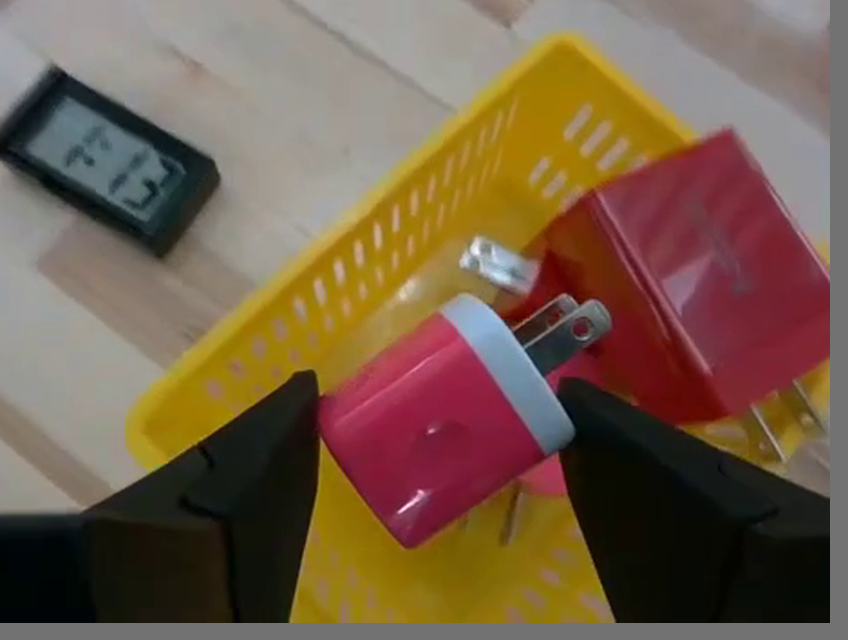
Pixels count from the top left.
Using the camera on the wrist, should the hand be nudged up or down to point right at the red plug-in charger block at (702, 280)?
up
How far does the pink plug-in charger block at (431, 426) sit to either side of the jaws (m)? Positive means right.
-0.004
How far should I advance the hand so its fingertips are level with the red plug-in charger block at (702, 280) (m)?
0.021
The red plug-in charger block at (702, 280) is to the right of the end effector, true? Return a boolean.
True
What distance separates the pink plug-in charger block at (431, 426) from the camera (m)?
0.093
